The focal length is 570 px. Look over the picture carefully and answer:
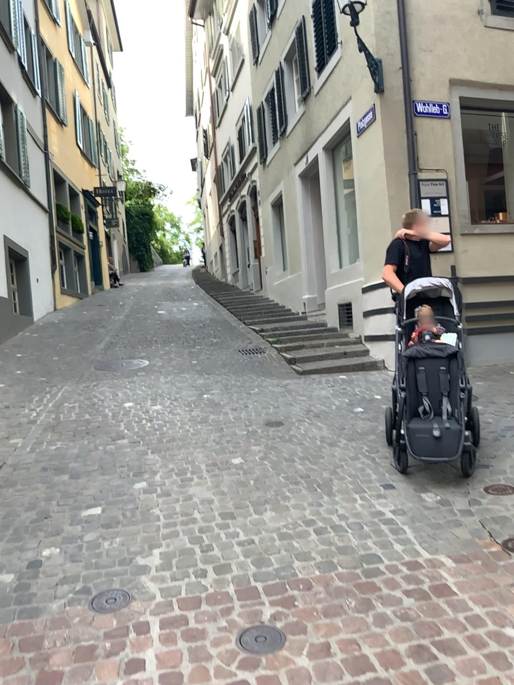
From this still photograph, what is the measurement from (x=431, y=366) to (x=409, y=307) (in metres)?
0.62

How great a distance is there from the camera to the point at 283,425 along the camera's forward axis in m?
4.76

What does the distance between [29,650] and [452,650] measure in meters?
1.55

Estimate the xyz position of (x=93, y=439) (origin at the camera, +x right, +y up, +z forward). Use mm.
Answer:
(-1321, -846, 4652)

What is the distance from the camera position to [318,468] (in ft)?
12.5

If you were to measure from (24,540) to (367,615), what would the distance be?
5.90 ft

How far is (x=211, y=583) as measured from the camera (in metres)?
2.52

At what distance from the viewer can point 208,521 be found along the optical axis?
310cm

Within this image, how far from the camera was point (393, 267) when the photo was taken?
4.80 meters

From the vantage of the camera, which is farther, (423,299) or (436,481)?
(423,299)

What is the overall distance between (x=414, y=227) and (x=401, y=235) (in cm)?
16

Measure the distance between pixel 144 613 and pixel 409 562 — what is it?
3.98 ft

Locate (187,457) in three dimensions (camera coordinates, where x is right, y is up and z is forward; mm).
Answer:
(-491, -880, 4098)

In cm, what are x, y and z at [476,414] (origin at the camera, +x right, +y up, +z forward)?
(178, -64, 461)

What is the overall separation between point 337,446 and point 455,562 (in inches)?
63.6

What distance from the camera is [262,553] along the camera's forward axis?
2760 mm

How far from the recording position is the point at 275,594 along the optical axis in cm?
243

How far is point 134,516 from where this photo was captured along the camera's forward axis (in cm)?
320

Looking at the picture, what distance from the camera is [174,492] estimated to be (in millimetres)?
3504
